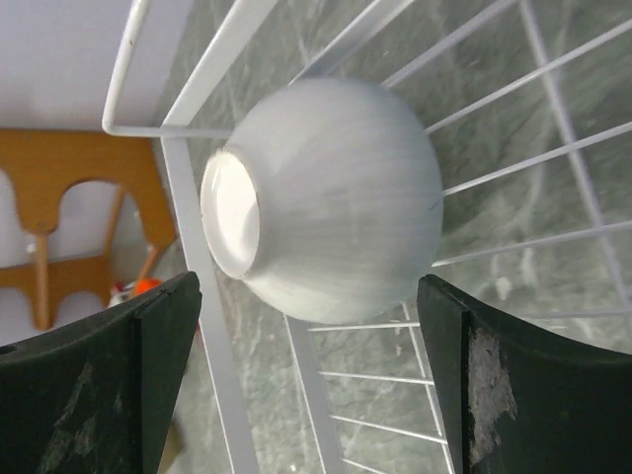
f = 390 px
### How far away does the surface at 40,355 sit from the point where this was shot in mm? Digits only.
66

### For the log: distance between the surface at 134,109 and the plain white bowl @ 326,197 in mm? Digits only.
504

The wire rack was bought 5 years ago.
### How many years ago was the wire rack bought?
The wire rack was bought 5 years ago.

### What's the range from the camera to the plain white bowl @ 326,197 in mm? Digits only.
136

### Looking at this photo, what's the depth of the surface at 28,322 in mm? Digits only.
823

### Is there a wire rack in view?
Yes, there is.

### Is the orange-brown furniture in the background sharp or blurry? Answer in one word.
Blurry

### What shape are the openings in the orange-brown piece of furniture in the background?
They are rounded at one end, like arches.

